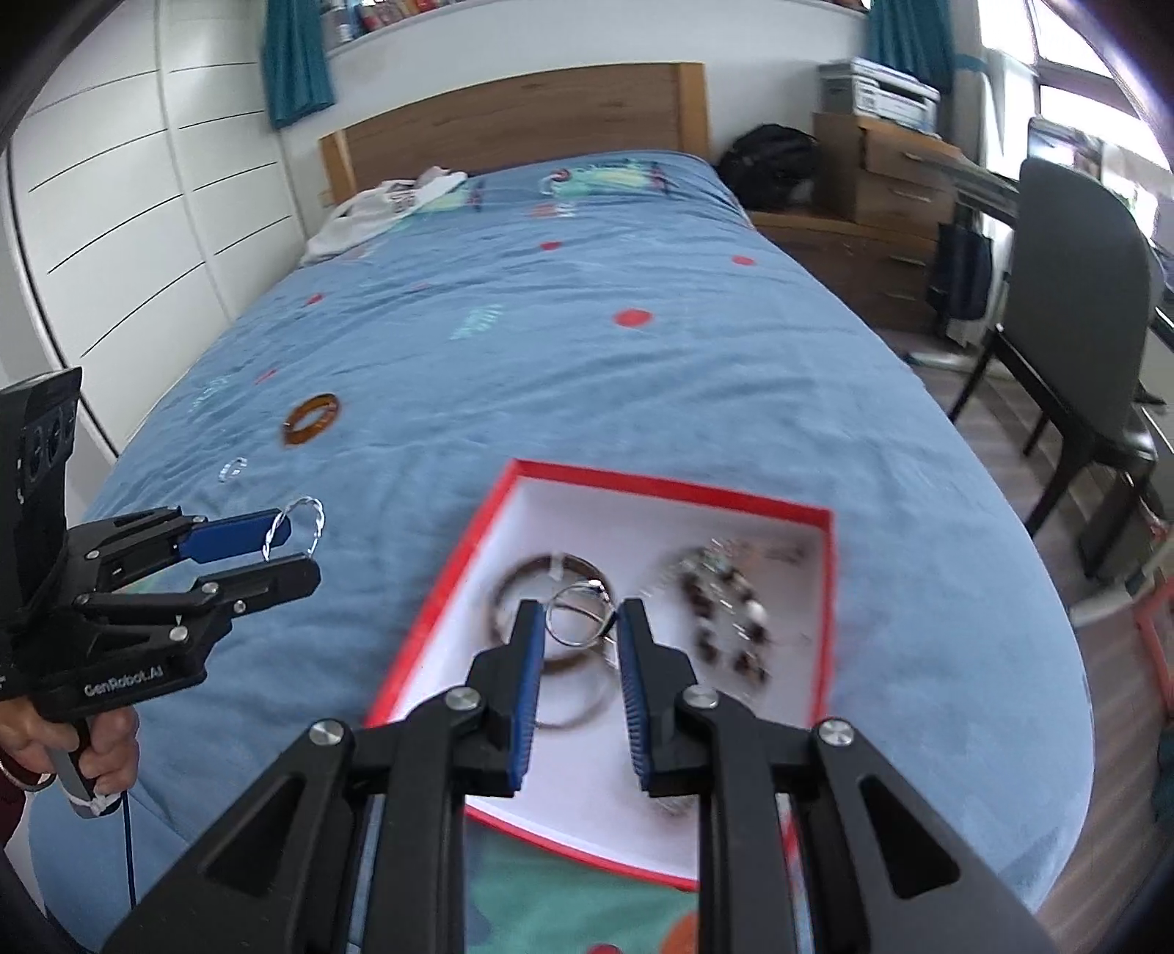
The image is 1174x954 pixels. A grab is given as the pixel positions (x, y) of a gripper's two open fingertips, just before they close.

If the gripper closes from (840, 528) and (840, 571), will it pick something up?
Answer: No

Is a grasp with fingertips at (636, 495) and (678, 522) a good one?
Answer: No

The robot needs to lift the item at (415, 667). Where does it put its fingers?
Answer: [[456, 531], [525, 547]]

